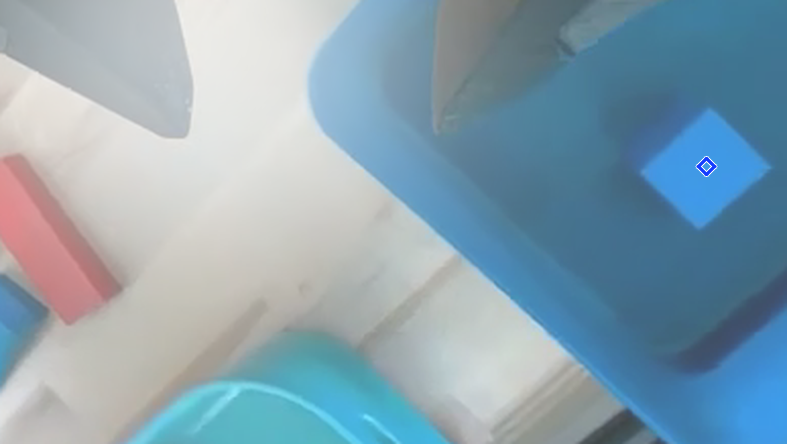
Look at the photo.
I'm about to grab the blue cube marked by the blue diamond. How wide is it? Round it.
4 cm.

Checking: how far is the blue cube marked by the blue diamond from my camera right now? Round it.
22 cm.

